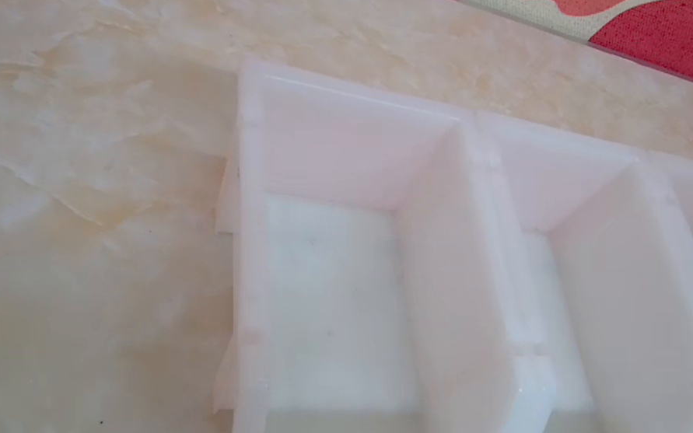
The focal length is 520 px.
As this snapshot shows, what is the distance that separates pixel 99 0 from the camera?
0.340m

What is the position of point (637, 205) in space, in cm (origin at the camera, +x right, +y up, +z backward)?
(16.8, 0.3, -30.7)

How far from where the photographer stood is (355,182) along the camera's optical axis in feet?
0.999

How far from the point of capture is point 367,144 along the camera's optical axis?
28.0cm

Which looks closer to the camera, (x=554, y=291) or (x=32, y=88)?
(x=32, y=88)

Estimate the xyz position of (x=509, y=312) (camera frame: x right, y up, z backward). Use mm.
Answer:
(70, -40, -221)

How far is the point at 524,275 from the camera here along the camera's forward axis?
0.768 ft

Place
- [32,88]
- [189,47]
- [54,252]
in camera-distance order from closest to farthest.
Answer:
[54,252] < [32,88] < [189,47]

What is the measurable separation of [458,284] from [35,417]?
0.639 feet

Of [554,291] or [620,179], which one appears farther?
[554,291]

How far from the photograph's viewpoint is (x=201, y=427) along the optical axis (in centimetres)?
22.6

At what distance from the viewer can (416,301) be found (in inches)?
11.44

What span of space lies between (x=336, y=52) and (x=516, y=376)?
0.263 metres

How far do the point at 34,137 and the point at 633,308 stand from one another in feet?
1.105

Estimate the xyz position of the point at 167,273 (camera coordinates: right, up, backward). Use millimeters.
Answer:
(-90, -29, -260)

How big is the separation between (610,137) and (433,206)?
0.261 meters

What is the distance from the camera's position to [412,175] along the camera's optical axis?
30.5cm

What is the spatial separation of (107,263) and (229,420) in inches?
3.64

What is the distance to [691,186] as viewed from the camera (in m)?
0.336

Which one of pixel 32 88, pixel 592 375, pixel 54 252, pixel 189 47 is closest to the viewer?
pixel 54 252

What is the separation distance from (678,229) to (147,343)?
0.947 ft

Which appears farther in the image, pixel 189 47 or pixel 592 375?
pixel 189 47

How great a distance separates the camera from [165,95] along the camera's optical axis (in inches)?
12.58
